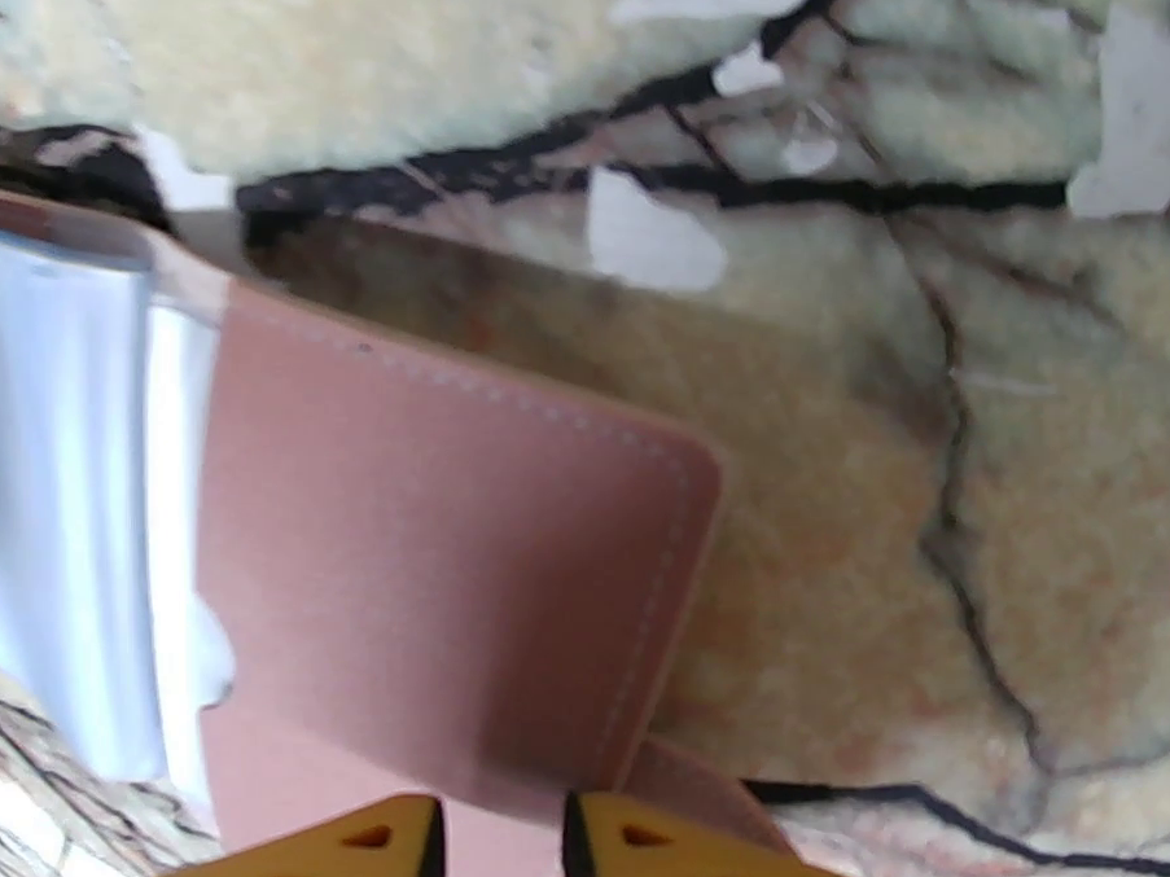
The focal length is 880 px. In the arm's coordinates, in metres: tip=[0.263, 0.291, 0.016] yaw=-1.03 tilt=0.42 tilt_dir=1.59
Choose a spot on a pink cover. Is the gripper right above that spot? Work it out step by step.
Pink cover: at (452, 553)
Going straight down, the gripper lands at: (540, 750)
Error right in the picture ≈ -0.011 m
Error up in the picture ≈ 0.024 m
Picture right, in the arm's axes = (cos(yaw), sin(yaw)) = (cos(-1.03), sin(-1.03)) = (0.515, -0.857)
Picture up, in the arm's axes = (-sin(yaw), cos(yaw)) = (0.857, 0.515)
Move = error right * picture right + error up * picture up = -0.011 * (0.515, -0.857) + 0.024 * (0.857, 0.515) = (0.015, 0.022) m
Target = tip + move = (0.263, 0.291) + (0.015, 0.022) = (0.278, 0.313) m
Length of the move = sqrt(0.015^2 + 0.022^2) = 0.027 m
Lined up (within 0.02 m)? 0.027 >= 0.02, so no
